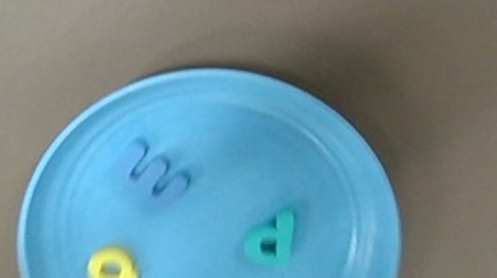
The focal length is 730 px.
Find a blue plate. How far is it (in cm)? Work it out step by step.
Pixel: (212, 226)
Endpoints: (19, 241), (400, 241)
Span in the image = 400 - 19 = 381 px
Physical span ≈ 19.7 cm
Depth = focal length * physical span / span in the image = 730 * 19.7 / 381 = 37.7 cm
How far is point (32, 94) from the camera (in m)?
0.366
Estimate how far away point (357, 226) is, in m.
0.392
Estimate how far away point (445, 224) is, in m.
0.409
